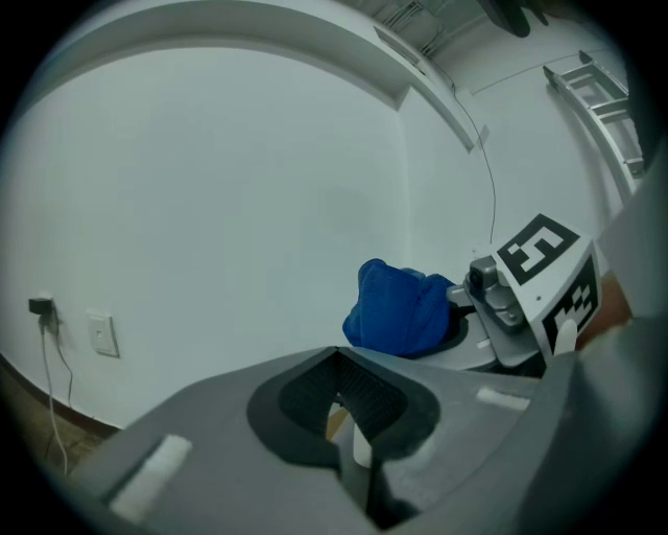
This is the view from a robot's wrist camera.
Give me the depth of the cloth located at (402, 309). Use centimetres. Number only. 12.1
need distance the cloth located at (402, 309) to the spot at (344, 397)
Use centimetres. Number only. 7.9
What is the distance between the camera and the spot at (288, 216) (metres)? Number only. 0.342
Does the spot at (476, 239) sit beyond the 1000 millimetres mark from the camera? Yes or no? no
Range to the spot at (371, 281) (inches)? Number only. 5.4
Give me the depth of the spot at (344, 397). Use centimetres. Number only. 9.0
